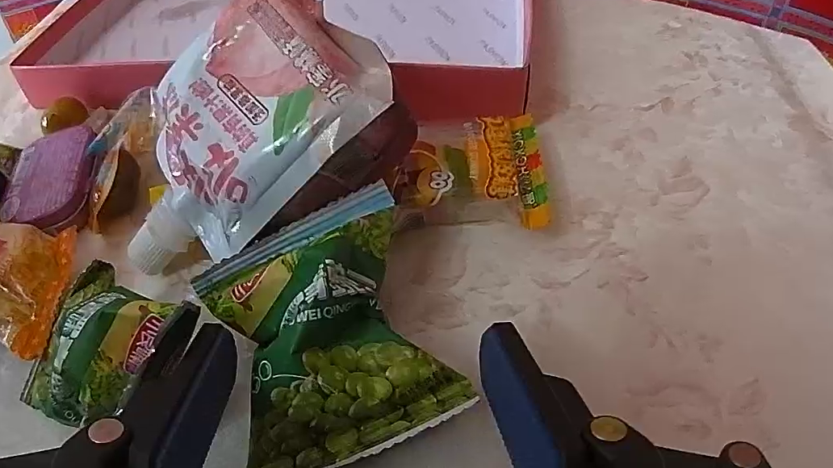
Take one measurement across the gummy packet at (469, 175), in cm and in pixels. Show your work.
True size ~ 3.4 cm
Edges: (466, 122), (472, 222)
Size in the image = sqrt((472 - 466)**2 + (222 - 122)**2) = 100 px
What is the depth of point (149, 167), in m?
0.18
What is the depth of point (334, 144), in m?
0.12
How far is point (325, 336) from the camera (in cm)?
11.2
